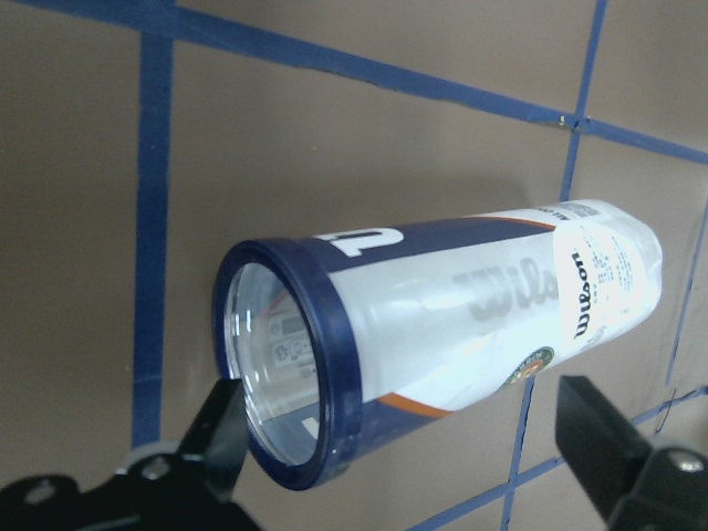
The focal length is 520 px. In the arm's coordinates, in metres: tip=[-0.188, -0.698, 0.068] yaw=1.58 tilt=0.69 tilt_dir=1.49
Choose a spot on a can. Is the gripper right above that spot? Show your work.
Can: at (465, 321)
Spot straight below the gripper: (400, 389)
Error right in the picture ≈ 0.024 m
Error up in the picture ≈ 0.017 m
Picture right, in the arm's axes = (cos(yaw), sin(yaw)) = (cos(1.58), sin(1.58)) = (-0.009, 1.000)
Picture up, in the arm's axes = (-sin(yaw), cos(yaw)) = (-1.000, -0.009)
Move = error right * picture right + error up * picture up = 0.024 * (-0.009, 1.000) + 0.017 * (-1.000, -0.009) = (-0.017, 0.024) m
Goal = tip + move = (-0.188, -0.698) + (-0.017, 0.024) = (-0.205, -0.674) m
Distance to move = sqrt((-0.017)^2 + 0.024^2) = 0.029 m
Lined up (within 0.02 m)? 0.029 >= 0.02, so no
